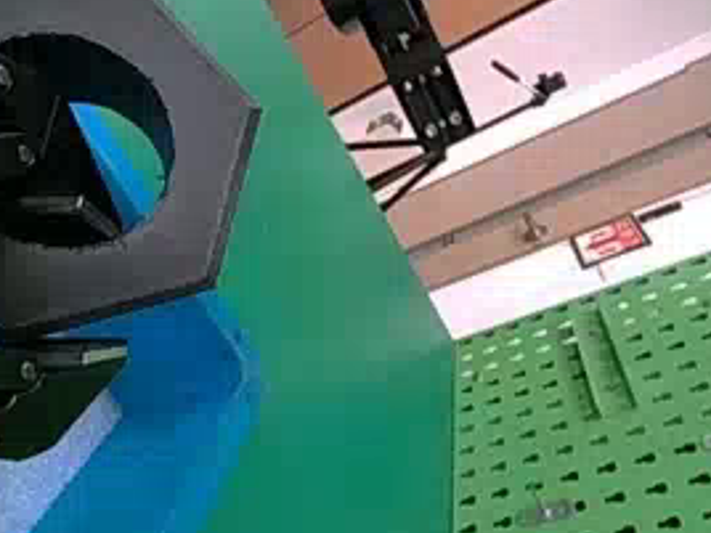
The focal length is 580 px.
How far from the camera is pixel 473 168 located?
2338 mm

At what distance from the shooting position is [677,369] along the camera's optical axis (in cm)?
83.6

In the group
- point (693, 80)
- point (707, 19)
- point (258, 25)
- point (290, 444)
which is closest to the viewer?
point (290, 444)

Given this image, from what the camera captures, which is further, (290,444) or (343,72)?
(343,72)

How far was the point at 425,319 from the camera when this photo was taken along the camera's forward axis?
3.592 ft

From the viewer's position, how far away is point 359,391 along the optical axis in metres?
0.712

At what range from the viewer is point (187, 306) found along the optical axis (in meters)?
0.323

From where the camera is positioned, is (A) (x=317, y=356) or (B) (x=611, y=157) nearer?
(A) (x=317, y=356)

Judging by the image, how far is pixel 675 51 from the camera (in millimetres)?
2353

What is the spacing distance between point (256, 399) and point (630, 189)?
1556mm

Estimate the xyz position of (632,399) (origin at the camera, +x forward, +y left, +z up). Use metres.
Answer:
(0.829, -0.406, -0.195)

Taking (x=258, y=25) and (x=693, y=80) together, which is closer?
(x=258, y=25)

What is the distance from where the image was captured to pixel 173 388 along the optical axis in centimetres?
34.9

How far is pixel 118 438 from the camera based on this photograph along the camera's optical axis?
0.341 meters

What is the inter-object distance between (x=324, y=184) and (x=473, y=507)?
53.2 centimetres

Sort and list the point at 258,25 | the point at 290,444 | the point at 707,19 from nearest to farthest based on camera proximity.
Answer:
the point at 290,444, the point at 258,25, the point at 707,19

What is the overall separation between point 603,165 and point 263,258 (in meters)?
1.507

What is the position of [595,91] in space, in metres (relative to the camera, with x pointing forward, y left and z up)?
(2.422, -1.013, 0.739)

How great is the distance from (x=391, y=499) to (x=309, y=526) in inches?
7.34

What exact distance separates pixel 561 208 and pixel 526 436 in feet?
3.358

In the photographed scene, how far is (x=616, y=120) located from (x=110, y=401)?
6.936 ft

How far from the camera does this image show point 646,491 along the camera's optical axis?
27.40 inches

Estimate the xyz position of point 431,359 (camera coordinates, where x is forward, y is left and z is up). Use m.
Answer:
(1.017, -0.134, -0.166)
